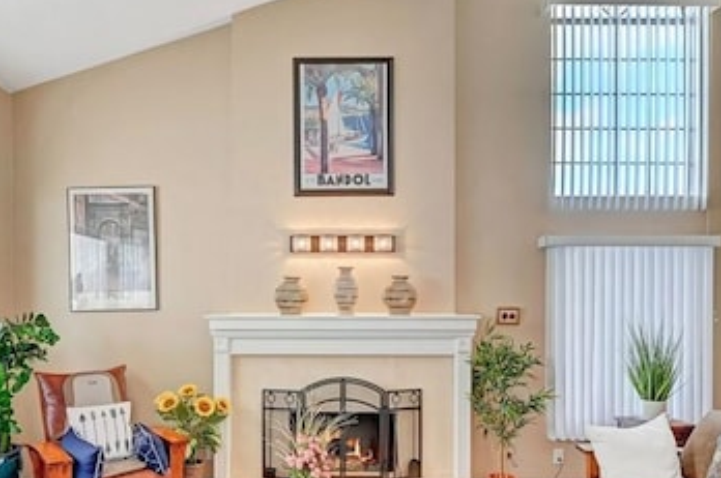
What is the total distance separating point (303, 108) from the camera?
4437mm

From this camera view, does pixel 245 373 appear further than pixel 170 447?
Yes

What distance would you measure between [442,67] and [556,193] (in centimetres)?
126

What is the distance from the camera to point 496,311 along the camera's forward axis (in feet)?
14.8

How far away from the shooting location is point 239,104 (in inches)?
174

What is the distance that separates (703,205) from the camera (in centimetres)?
459

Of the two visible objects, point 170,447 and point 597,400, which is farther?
point 597,400

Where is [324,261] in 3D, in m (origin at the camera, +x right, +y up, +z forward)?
(-0.27, -0.18, 4.30)

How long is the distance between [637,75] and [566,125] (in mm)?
641

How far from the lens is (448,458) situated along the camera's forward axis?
4.06 meters

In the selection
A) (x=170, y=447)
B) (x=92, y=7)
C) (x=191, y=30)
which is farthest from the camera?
(x=191, y=30)

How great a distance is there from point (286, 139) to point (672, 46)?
9.76ft

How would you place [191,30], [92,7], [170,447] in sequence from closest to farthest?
[170,447] → [92,7] → [191,30]

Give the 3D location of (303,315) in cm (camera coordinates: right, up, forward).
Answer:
(-41, -55, 413)

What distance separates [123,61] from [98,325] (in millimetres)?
2020

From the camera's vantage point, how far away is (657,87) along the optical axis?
4.70m

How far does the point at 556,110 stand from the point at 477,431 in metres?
2.50

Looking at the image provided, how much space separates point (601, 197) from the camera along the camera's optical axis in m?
4.58

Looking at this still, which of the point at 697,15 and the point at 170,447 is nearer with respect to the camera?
the point at 170,447

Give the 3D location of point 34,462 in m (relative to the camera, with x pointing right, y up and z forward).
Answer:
(-2.03, -1.39, 3.46)

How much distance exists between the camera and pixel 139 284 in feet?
14.6

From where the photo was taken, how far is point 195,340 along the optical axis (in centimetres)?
443

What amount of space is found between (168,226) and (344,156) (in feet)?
4.74
